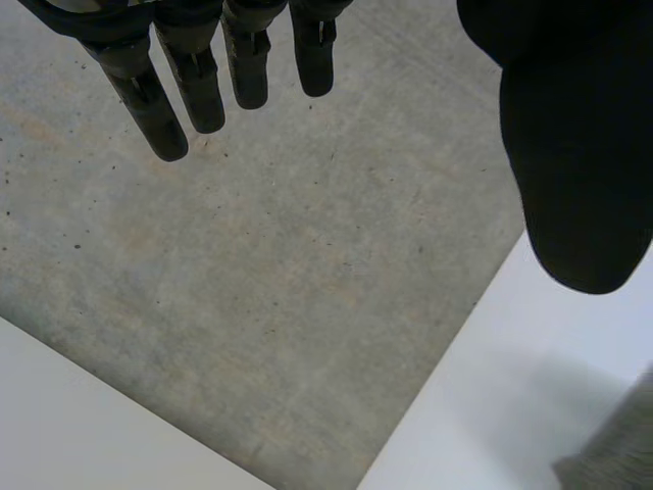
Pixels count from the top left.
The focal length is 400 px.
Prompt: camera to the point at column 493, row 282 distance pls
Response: 513 mm

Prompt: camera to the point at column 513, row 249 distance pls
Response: 517 mm

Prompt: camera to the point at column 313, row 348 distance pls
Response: 516 mm

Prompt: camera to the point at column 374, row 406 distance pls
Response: 520 mm

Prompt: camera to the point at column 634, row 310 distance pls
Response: 284 mm

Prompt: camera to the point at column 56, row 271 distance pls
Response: 503 mm

